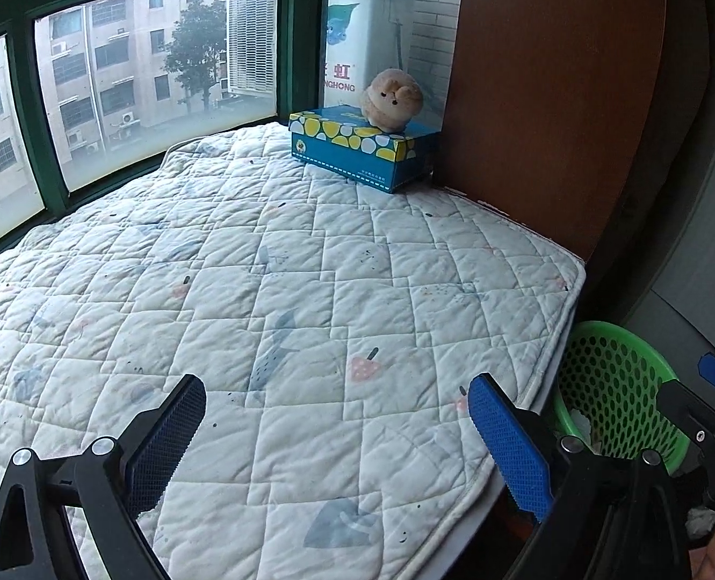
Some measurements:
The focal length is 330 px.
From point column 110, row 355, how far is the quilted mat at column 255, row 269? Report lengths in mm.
184mm
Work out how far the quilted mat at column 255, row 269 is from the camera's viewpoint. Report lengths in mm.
355mm
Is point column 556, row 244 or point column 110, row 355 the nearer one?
point column 110, row 355
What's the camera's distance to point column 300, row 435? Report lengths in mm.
224mm
